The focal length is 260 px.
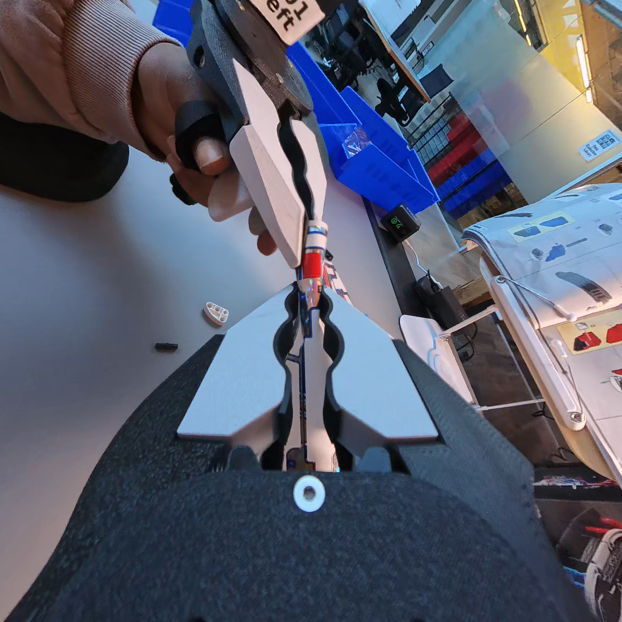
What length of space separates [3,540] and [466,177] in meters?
5.380

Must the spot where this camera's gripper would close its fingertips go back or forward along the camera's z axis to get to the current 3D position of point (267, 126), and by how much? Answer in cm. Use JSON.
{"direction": "back", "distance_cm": 2.7}

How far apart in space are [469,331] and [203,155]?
602mm

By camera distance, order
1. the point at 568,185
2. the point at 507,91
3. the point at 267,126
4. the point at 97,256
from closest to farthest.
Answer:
the point at 267,126
the point at 97,256
the point at 568,185
the point at 507,91

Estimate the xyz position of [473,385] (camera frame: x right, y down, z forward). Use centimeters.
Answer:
(137.6, 63.1, 220.7)

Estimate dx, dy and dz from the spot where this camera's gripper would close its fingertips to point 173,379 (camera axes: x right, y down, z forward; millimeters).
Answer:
(-41, 35, -74)

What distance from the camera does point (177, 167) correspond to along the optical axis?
0.575 ft

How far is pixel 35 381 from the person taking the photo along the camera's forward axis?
165mm

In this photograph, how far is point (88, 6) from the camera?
156mm

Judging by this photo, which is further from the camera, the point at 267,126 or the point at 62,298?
the point at 62,298

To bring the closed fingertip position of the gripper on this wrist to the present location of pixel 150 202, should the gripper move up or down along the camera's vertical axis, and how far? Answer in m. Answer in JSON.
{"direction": "up", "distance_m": 0.099}

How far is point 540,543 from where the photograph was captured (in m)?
0.047

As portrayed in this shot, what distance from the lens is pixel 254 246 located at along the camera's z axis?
1.105 feet

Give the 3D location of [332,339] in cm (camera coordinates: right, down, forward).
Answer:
(0.8, 1.1, 10.2)

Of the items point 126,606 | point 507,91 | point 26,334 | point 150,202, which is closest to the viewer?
point 126,606

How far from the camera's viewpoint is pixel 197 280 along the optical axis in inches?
10.47

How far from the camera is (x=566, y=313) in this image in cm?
33.0

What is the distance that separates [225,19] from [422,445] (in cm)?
19.7

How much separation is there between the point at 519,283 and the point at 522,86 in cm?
503.7

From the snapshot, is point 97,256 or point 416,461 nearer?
point 416,461

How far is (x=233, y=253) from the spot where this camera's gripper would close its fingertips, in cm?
19.1

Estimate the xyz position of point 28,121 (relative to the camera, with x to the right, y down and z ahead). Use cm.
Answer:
(-22.0, -14.7, 20.3)

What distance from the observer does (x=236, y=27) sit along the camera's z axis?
0.127 metres

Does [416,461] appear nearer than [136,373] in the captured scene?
Yes

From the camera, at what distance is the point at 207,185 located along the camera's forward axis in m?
0.176

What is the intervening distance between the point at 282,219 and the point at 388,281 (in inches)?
17.38

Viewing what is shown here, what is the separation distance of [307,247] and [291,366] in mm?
192
